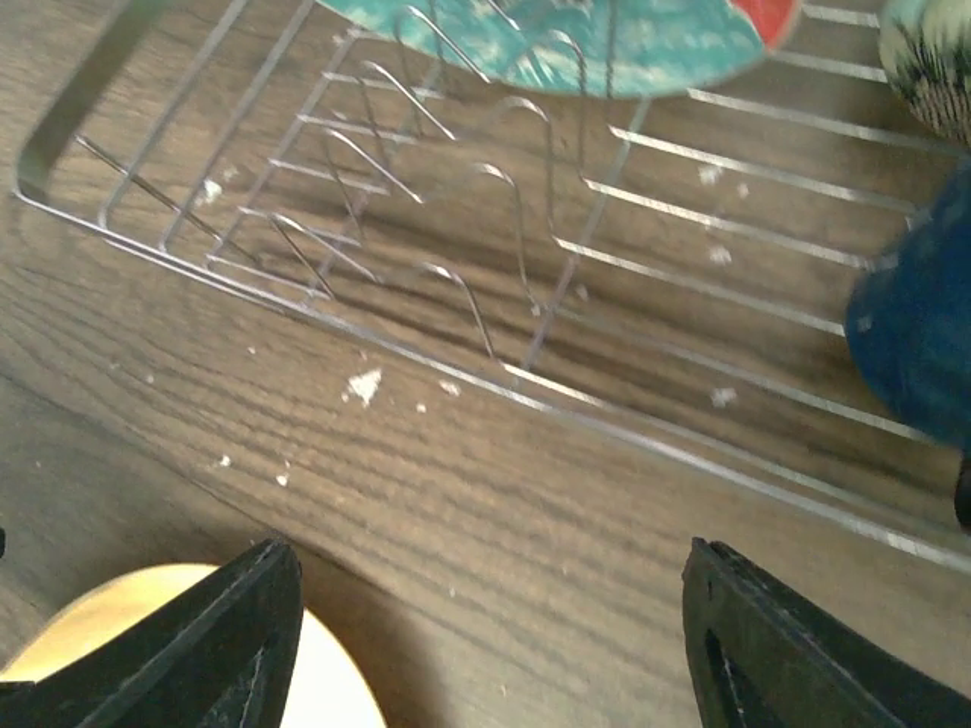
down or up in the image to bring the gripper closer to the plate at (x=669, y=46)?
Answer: up
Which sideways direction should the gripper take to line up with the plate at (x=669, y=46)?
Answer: right
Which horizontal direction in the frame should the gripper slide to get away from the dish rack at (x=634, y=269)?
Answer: left
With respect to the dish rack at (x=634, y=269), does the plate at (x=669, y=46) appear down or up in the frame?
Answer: up
